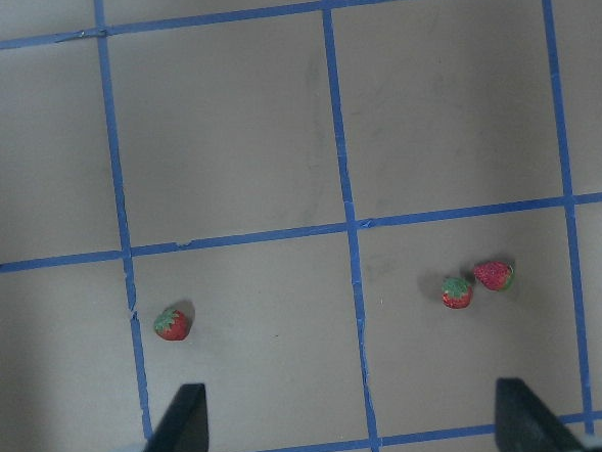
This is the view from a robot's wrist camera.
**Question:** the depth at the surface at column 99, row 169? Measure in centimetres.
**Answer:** Close to 51.1 cm.

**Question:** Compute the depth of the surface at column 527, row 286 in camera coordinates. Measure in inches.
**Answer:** The depth is 19.8 in.

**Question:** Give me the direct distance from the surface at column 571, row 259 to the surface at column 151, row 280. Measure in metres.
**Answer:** Best guess: 0.451 m.

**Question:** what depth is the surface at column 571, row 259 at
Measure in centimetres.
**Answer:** Somewhere near 50.2 cm.

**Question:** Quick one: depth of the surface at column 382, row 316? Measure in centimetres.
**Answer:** About 50.8 cm from the camera.

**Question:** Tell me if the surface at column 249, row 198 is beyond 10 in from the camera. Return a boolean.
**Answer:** true

